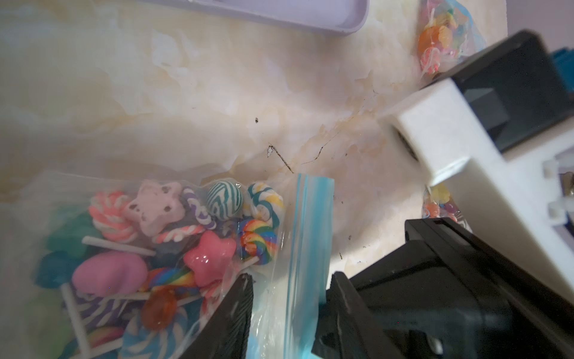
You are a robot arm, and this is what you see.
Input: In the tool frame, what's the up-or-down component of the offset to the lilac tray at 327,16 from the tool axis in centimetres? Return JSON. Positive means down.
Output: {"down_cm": -12.0}
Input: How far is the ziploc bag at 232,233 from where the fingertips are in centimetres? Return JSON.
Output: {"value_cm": 3.8}
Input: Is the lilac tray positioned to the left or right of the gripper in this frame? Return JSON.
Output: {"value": "right"}
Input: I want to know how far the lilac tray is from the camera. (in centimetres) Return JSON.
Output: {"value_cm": 15.8}
